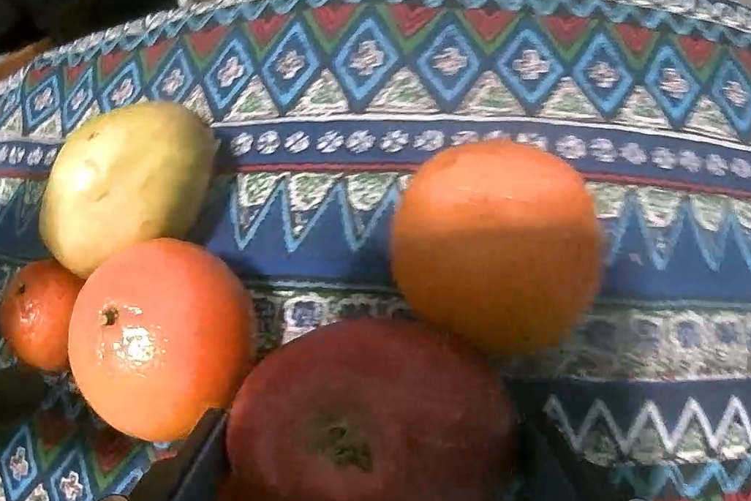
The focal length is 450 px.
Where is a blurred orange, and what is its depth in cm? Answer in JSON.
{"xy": [498, 246], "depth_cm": 11.0}
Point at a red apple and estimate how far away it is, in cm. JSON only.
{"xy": [374, 443], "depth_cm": 8.5}
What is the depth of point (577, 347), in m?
0.147
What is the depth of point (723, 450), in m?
0.120
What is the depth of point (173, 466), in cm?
8.6
